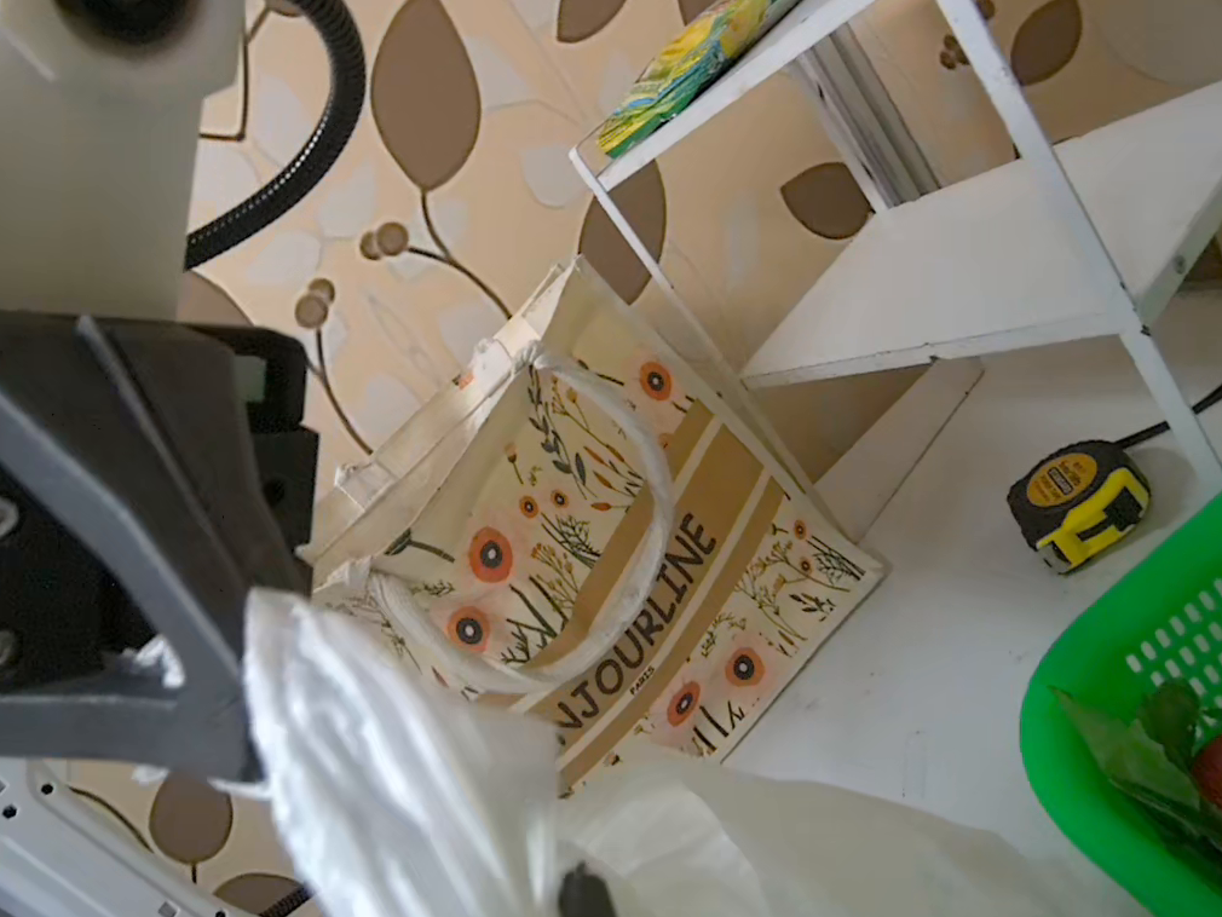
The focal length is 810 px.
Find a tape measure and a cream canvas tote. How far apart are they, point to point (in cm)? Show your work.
Tape measure: pixel (1079, 502), depth ≈ 47.2 cm
Cream canvas tote: pixel (607, 563), depth ≈ 51.5 cm
Offset in the image plane ≈ 27.3 cm
Depth offset = 51.5 − 47.2 = 4.3 cm
Total distance = √(offset in the image plane² + depth offset²) = √(27.3² + 4.3²) = 27.6 cm
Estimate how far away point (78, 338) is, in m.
0.132
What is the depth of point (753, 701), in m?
0.577
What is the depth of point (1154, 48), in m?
0.545
